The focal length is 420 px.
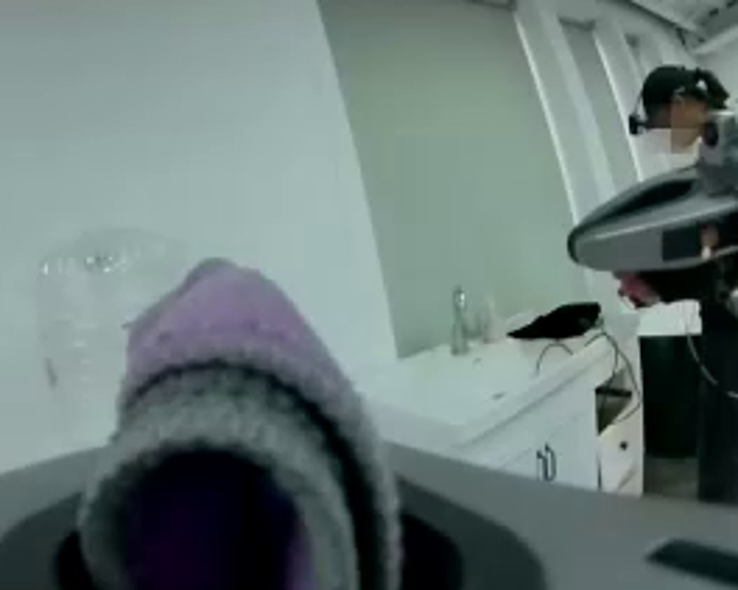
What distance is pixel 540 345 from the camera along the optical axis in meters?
1.623

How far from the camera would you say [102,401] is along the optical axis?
0.625 metres

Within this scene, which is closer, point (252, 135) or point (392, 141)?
point (252, 135)

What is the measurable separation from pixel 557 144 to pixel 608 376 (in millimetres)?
1566

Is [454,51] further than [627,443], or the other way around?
[454,51]

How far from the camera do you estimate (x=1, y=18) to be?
81.6 centimetres

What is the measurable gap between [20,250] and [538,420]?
1498 millimetres

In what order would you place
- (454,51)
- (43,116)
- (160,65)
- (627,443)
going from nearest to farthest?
(43,116) < (160,65) < (627,443) < (454,51)

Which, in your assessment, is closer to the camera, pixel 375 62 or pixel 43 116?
pixel 43 116

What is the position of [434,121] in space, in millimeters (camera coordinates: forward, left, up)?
(1887, -329, 791)

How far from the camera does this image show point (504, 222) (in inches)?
81.93

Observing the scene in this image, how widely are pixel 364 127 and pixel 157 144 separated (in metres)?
0.877

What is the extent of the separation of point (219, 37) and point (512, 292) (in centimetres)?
170.2

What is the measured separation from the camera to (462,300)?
5.023 feet

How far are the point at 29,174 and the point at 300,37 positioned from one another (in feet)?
3.520

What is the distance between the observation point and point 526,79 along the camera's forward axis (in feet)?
7.700

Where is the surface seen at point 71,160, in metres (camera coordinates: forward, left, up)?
(0.966, 0.845, 0.371)

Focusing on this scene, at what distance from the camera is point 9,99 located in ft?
2.816

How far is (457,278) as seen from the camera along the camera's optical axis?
1.871m

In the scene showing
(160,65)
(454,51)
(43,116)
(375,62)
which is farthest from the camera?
(454,51)

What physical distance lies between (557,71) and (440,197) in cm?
127.8

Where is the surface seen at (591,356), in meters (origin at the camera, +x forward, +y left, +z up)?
(1.324, -0.695, -0.202)

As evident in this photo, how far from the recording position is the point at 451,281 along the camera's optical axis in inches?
73.02
